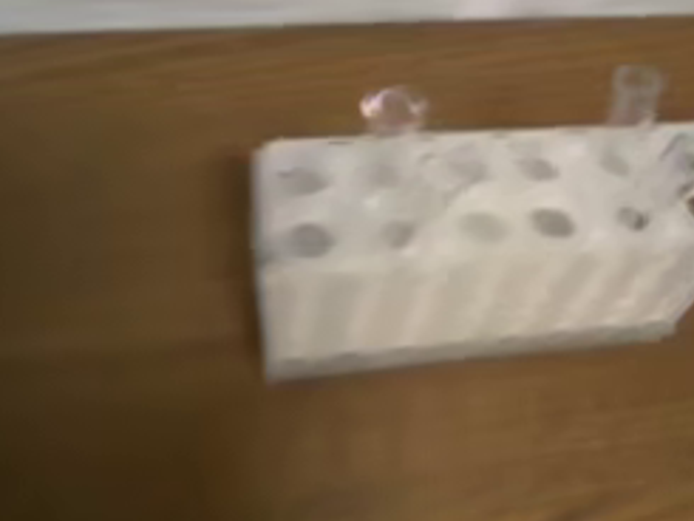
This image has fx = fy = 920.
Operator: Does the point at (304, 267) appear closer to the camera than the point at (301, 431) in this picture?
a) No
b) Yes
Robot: b)
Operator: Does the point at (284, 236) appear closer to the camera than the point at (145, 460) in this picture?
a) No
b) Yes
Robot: b)
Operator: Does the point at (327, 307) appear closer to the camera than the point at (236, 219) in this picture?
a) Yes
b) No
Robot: a)
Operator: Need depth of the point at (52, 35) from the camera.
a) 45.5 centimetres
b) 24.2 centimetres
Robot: a)
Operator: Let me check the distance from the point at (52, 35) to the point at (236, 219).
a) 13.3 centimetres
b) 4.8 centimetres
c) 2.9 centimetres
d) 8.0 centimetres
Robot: a)
